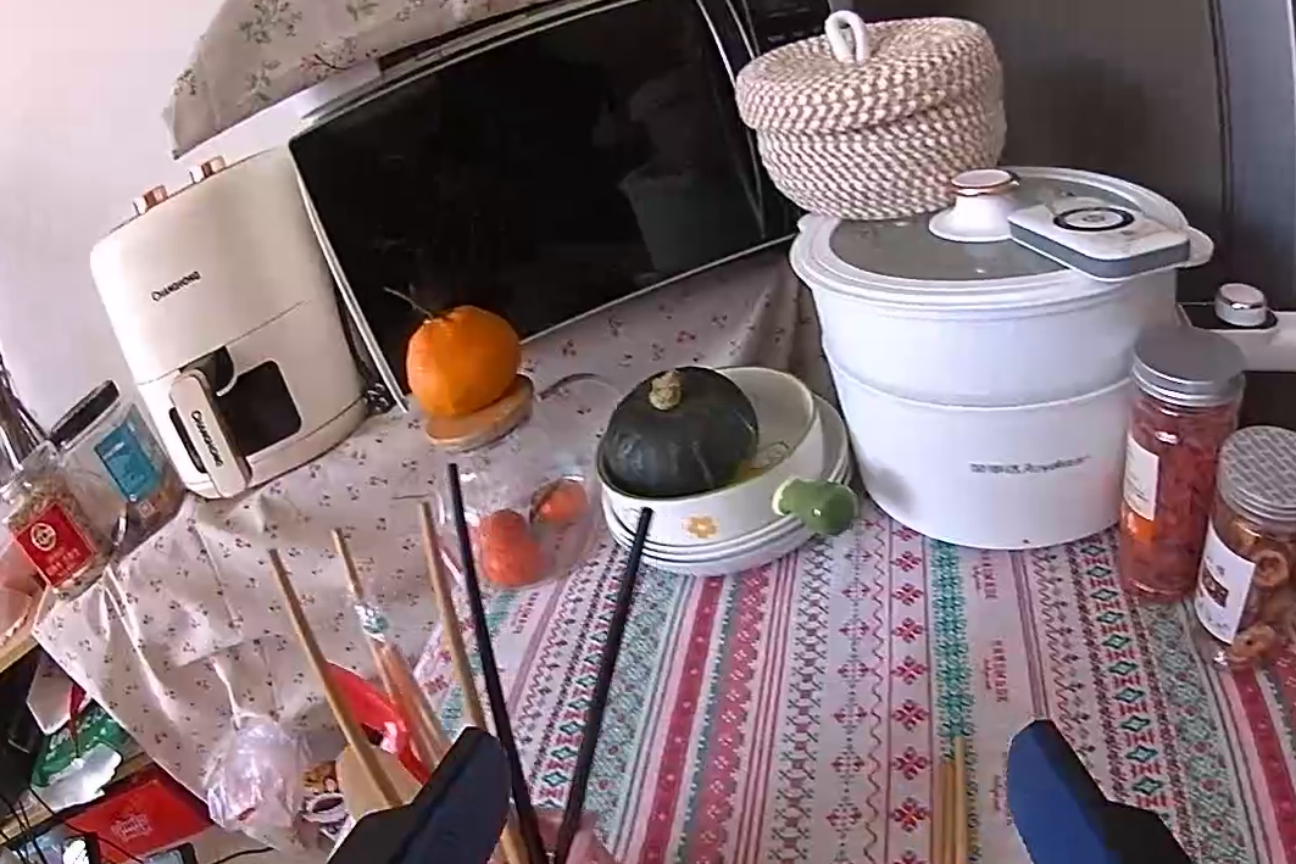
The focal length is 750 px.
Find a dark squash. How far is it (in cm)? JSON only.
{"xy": [682, 433], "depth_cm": 45.2}
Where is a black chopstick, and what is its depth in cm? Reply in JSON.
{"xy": [532, 845], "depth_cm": 26.4}
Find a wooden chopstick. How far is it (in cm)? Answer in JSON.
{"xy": [958, 751], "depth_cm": 35.3}
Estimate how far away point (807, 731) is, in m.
0.385
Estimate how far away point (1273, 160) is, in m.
0.385
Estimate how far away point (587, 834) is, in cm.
25.6
